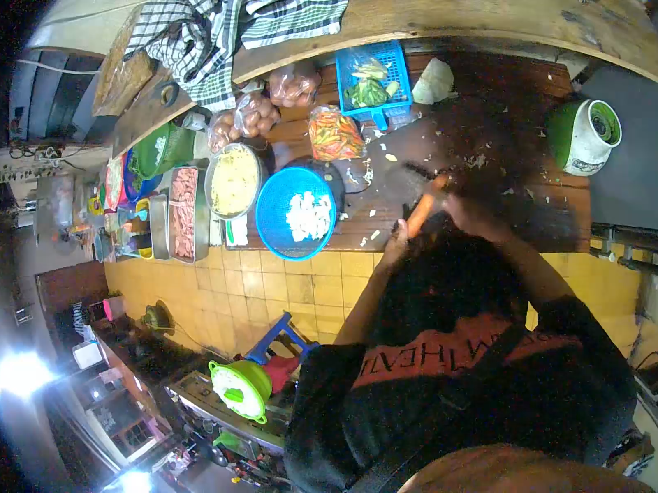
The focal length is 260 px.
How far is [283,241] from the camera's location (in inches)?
27.70

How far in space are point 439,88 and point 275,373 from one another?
55.97 inches

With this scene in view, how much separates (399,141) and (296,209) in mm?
340

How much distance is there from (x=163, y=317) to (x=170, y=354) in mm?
563

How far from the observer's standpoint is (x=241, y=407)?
3.662 ft

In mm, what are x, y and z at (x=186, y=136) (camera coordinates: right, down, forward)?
(-558, -414, 795)

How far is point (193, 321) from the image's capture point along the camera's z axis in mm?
2215

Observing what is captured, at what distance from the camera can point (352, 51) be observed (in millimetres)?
524

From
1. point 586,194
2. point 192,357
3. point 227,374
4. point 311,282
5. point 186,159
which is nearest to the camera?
point 586,194

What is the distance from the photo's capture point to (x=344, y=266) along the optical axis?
1.50 metres

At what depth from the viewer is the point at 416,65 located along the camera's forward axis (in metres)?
0.55

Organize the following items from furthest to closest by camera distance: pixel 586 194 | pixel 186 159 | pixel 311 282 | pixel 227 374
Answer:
pixel 311 282 > pixel 227 374 > pixel 186 159 > pixel 586 194

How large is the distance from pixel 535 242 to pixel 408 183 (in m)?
0.36

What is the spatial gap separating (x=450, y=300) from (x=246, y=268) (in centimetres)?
161.8

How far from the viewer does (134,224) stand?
97.1 cm

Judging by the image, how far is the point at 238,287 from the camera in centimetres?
182.0

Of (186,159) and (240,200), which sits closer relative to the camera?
(240,200)

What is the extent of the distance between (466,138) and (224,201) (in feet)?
2.29

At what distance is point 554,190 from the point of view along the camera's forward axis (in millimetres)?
450

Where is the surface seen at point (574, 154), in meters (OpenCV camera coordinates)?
(0.558, -0.222, 0.348)

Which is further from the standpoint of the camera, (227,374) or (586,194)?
(227,374)

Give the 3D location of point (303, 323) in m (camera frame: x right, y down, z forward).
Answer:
(-0.180, 0.520, 1.671)

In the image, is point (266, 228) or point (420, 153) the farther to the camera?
point (266, 228)
